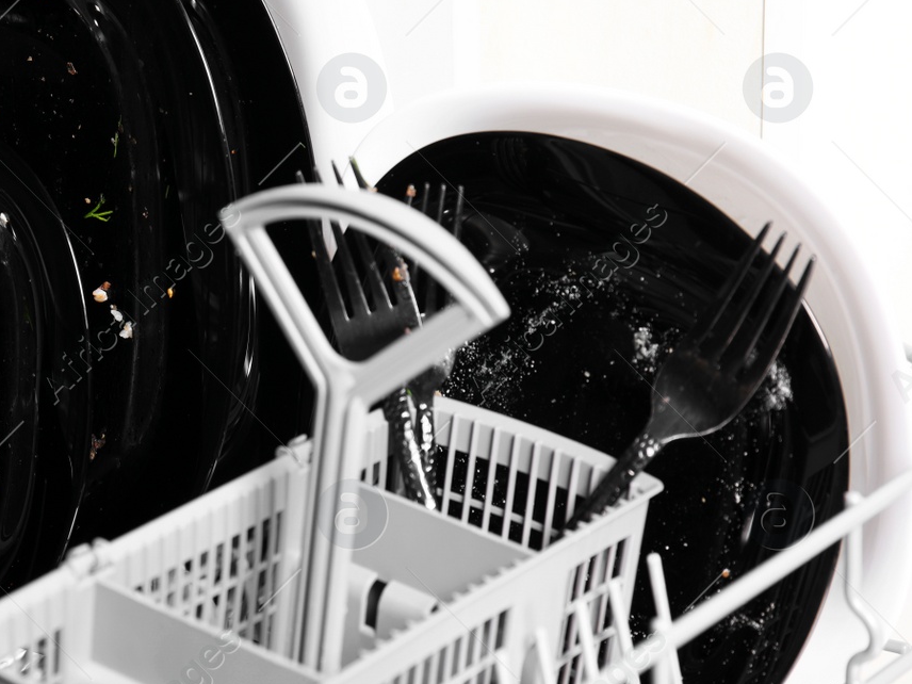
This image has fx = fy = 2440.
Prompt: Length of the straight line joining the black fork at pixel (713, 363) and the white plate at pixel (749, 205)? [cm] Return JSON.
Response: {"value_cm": 6.6}

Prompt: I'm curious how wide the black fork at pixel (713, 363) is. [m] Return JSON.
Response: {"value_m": 0.029}

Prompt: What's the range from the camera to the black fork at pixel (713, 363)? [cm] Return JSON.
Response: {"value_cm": 77.2}

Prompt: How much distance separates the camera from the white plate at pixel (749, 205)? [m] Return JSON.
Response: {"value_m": 0.808}

